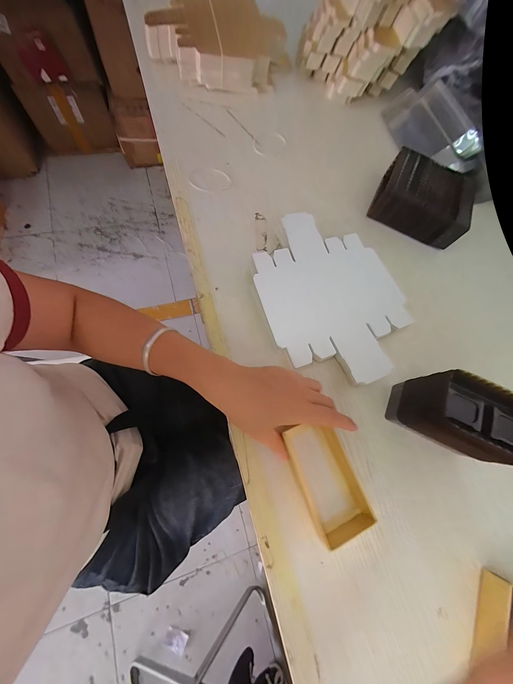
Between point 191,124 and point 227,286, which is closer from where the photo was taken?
point 227,286

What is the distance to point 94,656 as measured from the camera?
0.728 meters

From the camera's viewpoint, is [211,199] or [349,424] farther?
[211,199]

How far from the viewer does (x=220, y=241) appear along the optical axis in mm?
360

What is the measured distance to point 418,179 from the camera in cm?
37.1

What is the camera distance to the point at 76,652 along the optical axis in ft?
2.390

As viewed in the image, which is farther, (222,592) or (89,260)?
(89,260)

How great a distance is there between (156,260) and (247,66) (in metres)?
0.836

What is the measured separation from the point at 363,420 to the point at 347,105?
2.032ft

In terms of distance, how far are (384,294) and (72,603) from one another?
1.187 meters

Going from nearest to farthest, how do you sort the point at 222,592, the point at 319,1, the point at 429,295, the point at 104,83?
1. the point at 429,295
2. the point at 319,1
3. the point at 222,592
4. the point at 104,83

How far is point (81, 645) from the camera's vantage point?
739 millimetres

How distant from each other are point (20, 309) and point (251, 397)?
0.713 feet

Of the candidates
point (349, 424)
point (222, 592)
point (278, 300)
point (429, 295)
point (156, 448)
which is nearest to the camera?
point (349, 424)

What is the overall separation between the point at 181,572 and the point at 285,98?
1.345 m

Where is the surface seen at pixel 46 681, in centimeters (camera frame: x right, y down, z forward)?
(-58.3, 94.3, 68.7)

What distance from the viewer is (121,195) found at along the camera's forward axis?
119.1 cm

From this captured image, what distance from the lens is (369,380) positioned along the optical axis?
29.7cm

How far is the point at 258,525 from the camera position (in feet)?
0.866

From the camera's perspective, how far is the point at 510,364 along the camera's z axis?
13.80 inches

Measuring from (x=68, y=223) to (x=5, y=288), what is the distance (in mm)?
1240

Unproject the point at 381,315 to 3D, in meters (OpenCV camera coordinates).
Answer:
(0.167, -0.035, 0.330)

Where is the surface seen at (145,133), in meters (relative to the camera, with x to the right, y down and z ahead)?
(-0.487, -0.916, 1.089)
